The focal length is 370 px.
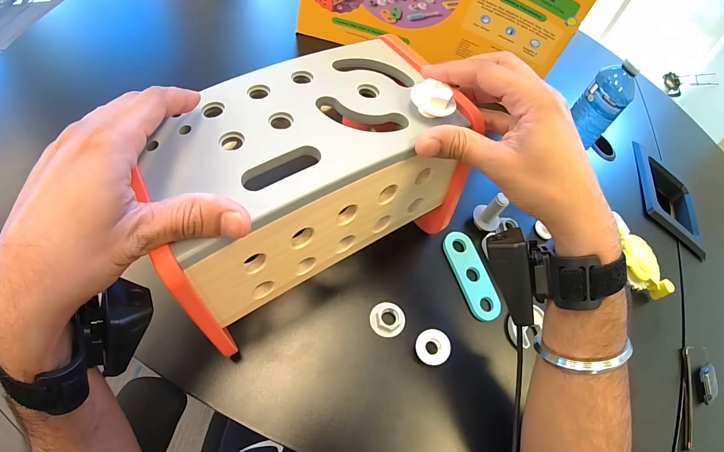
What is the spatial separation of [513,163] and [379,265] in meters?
0.23

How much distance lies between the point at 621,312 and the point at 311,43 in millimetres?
553

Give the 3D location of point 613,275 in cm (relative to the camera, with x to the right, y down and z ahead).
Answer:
(15.9, 2.7, 19.0)

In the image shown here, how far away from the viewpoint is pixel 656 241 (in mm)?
478

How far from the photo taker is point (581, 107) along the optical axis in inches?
18.42

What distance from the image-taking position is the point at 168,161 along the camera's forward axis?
202 millimetres

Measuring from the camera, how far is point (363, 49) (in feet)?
0.93

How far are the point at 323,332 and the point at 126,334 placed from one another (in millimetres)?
183

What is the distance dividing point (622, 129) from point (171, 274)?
837mm

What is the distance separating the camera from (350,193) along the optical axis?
236mm

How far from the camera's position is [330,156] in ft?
0.72

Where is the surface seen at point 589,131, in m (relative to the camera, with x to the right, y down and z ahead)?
(0.351, -0.158, 0.478)

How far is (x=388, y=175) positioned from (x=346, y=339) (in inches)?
6.22

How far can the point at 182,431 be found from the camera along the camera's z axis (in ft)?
2.68

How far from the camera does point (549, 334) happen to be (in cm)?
23.6

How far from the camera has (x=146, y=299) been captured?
0.592 feet

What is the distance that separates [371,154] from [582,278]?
0.507ft

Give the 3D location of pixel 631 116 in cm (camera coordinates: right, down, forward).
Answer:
(62.8, -28.1, 66.6)
